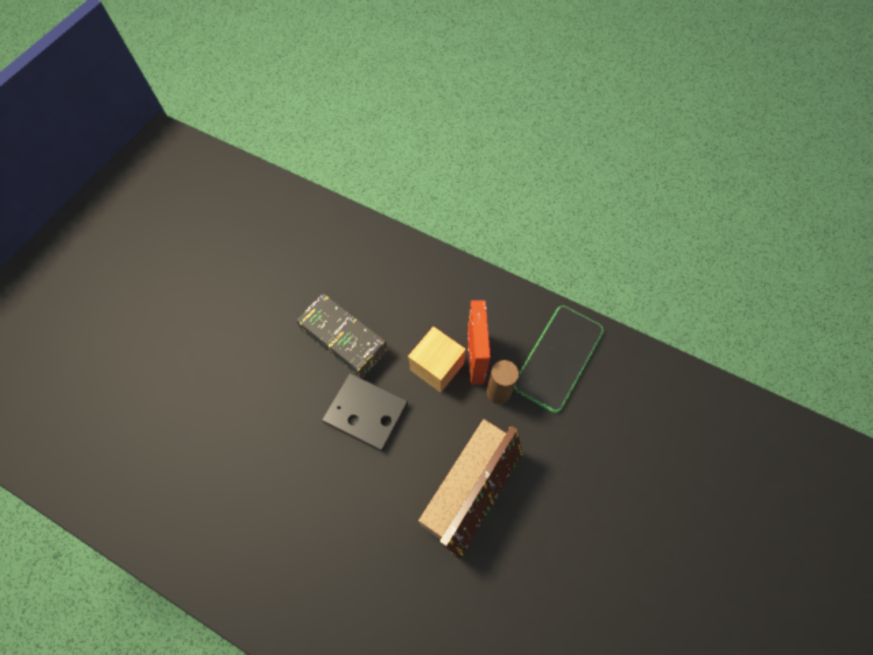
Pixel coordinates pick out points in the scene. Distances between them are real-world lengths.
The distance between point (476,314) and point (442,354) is 0.070 meters.
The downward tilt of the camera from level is 65°.
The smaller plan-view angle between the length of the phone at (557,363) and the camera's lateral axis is 58°.
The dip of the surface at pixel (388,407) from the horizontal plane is 0°.
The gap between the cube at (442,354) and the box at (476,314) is 0.008 meters.
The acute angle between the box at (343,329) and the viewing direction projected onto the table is 50°.
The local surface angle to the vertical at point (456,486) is 90°.
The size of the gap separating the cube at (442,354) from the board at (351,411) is 0.039 meters.
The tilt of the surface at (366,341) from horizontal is 0°.
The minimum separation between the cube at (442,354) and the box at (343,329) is 0.042 meters.
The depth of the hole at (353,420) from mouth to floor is 0.011 meters.
